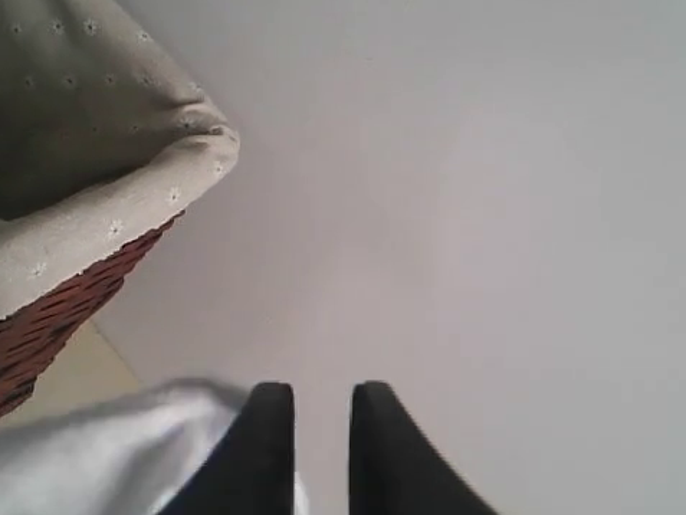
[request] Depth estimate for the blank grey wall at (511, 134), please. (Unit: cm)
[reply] 45.0 centimetres
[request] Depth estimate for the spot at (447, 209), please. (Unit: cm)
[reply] 48.7 centimetres
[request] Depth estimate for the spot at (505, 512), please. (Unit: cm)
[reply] 55.0 centimetres
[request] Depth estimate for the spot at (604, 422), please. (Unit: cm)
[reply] 48.9 centimetres
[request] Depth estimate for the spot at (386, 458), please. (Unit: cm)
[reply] 9.1 centimetres
